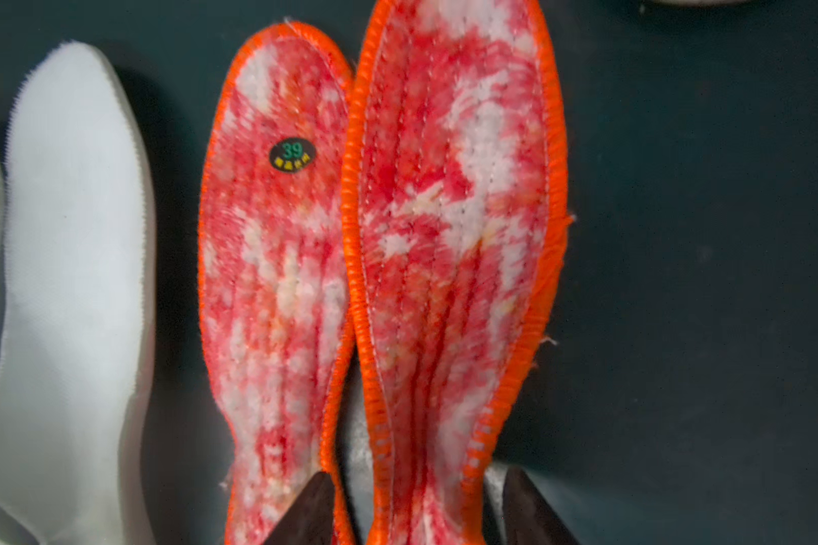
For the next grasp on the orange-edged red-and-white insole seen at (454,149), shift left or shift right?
Right.

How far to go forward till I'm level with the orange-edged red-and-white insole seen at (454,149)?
2.0 inches.

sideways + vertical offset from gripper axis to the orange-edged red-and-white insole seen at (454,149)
Right: 0.5 inches, up: 3.1 inches.

